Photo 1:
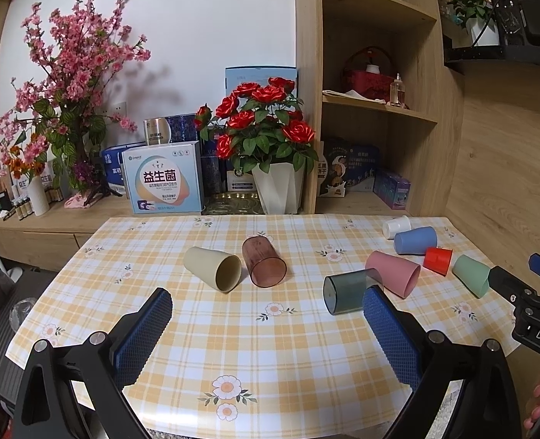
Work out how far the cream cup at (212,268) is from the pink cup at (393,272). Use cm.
About 33.1 cm.
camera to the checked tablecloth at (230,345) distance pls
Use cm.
Maybe 32.0 cm.
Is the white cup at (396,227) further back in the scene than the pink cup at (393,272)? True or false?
true
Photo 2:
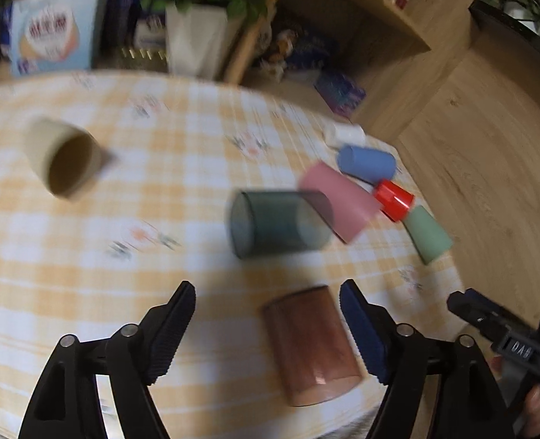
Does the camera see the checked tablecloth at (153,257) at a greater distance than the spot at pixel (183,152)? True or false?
false
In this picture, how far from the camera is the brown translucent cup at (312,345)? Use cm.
That's 15.3 cm.
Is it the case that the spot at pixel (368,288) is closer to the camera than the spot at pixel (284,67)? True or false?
true
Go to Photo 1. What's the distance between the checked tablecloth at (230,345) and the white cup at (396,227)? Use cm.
It's about 49.8 cm.
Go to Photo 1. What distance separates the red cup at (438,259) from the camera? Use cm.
Maybe 43.9 cm.
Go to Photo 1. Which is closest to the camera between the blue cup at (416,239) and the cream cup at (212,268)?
The cream cup is nearer.
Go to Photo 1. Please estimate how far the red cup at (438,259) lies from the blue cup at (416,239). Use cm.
I'd say 7.9 cm.
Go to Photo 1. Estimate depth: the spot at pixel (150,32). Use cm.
I'd estimate 70.0 cm.
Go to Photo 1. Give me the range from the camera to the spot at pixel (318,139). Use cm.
Looks like 60.9 cm.
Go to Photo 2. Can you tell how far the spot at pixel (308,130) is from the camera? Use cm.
46.7 cm.
